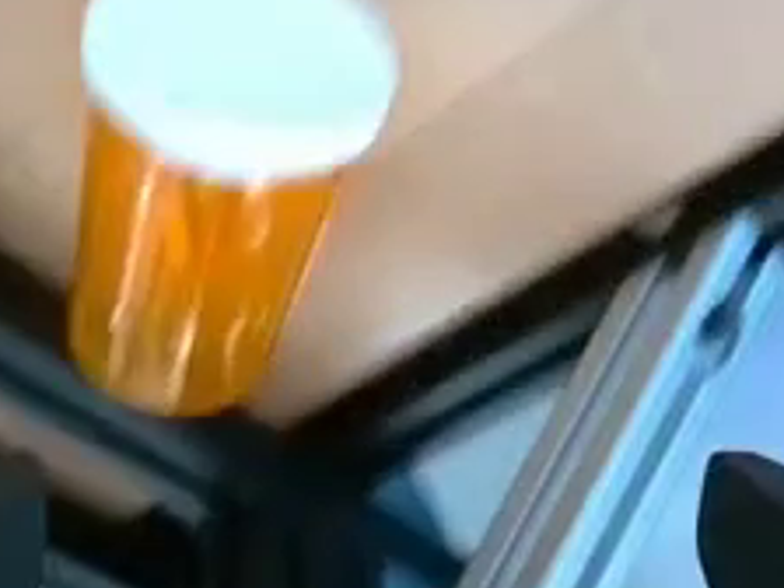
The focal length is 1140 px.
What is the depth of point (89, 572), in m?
0.268
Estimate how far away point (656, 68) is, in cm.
20.0
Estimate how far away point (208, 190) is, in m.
0.172
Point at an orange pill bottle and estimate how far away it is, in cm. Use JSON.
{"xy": [215, 187], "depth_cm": 17.2}
